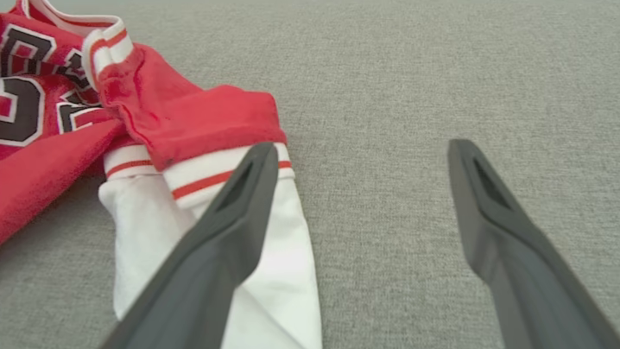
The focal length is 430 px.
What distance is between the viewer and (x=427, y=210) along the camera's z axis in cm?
20.4

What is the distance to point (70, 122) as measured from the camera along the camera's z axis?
0.826 ft

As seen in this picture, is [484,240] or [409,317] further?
[409,317]

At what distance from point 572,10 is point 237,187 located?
0.371 metres

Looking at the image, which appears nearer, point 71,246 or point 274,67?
point 71,246

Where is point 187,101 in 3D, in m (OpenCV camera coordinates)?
(-0.059, -0.036, 0.211)

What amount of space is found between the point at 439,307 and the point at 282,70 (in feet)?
0.632

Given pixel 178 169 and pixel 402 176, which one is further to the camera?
pixel 402 176

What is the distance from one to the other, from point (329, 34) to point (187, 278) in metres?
0.295

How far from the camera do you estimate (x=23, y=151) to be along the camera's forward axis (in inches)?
8.61

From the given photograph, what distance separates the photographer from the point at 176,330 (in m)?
0.069

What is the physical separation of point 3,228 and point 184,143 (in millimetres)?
94

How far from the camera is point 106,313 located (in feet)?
0.638

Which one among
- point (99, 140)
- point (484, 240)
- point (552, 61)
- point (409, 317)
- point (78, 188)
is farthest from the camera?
point (552, 61)

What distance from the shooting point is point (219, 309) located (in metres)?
0.080

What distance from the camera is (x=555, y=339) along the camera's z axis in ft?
0.202

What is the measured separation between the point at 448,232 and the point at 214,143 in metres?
0.113

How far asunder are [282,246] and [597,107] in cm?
20.3

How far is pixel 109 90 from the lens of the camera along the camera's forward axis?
0.211 meters

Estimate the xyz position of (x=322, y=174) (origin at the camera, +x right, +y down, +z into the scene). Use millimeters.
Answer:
(7, 0, 228)

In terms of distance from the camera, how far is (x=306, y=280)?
7.18 inches

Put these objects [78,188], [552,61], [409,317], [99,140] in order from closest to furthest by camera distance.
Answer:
[409,317] < [99,140] < [78,188] < [552,61]

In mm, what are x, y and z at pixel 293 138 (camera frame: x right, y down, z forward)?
(-10, -21, 248)
